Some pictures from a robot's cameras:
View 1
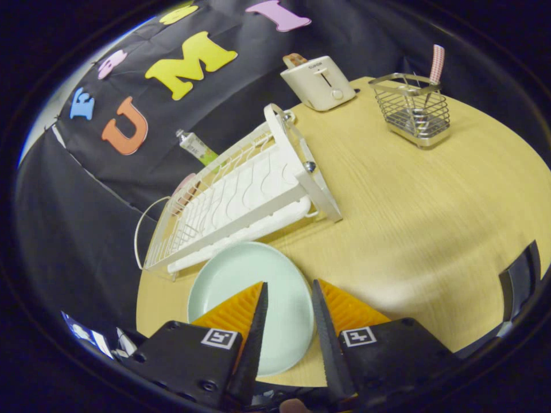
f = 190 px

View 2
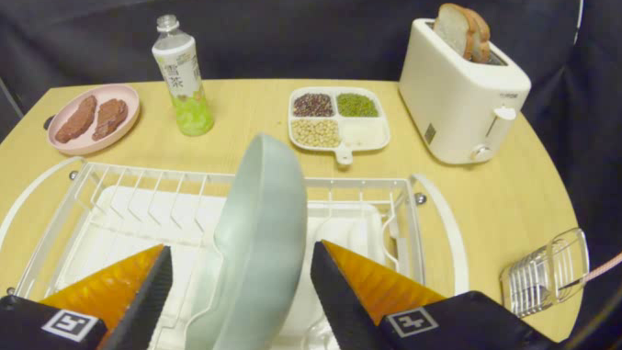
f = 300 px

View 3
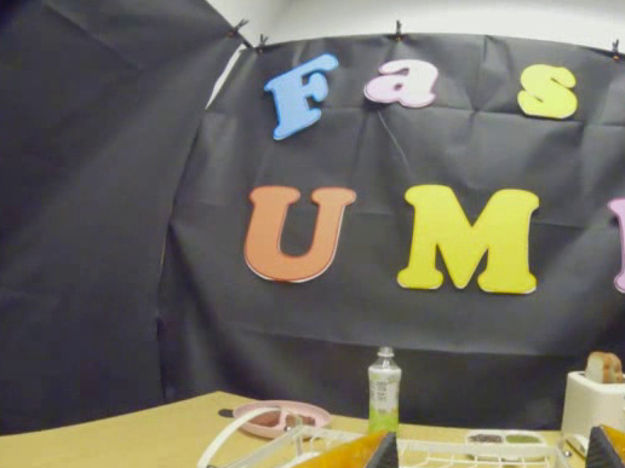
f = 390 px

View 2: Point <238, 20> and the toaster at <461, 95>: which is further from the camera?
point <238, 20>

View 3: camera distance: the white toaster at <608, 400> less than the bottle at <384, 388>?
yep

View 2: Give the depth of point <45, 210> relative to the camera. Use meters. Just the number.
0.328

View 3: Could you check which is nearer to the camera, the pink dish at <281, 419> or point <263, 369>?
pink dish at <281, 419>

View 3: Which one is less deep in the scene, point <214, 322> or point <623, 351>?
point <623, 351>

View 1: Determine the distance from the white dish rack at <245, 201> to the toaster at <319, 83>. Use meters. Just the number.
0.360

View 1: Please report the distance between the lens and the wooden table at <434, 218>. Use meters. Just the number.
0.128

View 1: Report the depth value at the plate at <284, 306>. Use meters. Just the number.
0.165

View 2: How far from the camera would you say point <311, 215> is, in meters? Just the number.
0.370

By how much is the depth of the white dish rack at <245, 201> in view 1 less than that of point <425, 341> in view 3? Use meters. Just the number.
0.520

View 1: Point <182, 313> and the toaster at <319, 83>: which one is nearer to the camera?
point <182, 313>

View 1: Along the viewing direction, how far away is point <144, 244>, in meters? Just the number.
0.865

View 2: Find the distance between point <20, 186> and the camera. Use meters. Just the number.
0.344

